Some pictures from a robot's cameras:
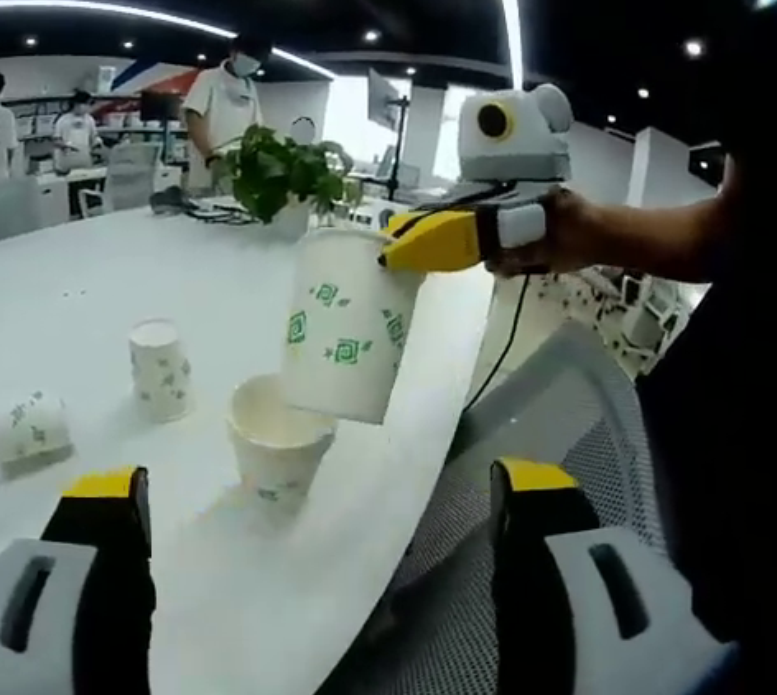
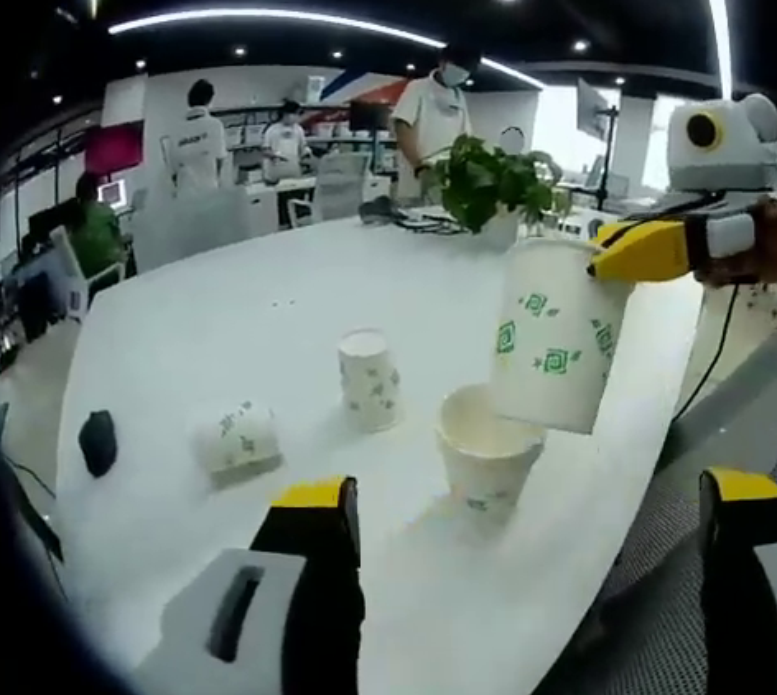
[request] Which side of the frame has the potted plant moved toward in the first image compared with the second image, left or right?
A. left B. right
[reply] A. left
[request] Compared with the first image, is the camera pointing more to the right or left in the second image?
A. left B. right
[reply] A. left
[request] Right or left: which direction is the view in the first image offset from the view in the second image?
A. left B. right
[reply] B. right
